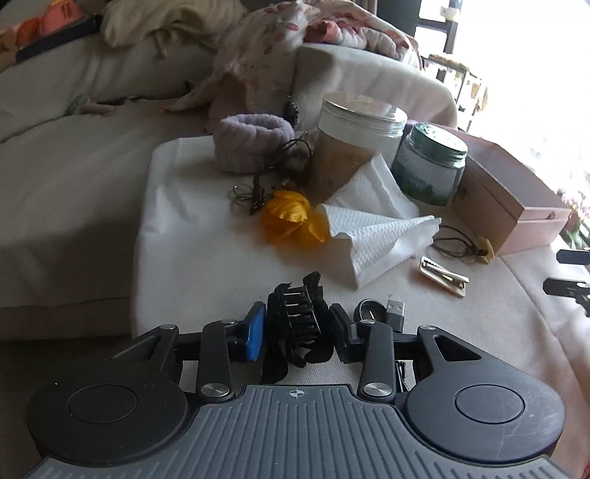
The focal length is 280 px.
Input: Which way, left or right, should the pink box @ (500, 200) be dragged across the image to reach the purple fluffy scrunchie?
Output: left
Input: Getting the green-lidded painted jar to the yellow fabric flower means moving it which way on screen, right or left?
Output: left
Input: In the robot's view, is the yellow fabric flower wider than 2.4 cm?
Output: yes
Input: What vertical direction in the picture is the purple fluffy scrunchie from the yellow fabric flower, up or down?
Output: up
